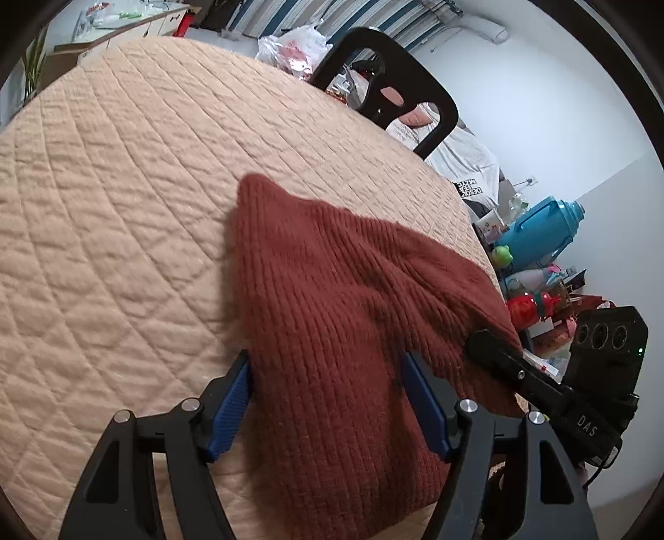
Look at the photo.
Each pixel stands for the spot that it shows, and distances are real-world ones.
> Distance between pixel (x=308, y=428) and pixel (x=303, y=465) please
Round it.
2cm.
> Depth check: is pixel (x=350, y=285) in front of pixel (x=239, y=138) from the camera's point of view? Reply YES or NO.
YES.
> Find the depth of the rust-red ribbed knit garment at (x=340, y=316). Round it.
12cm.
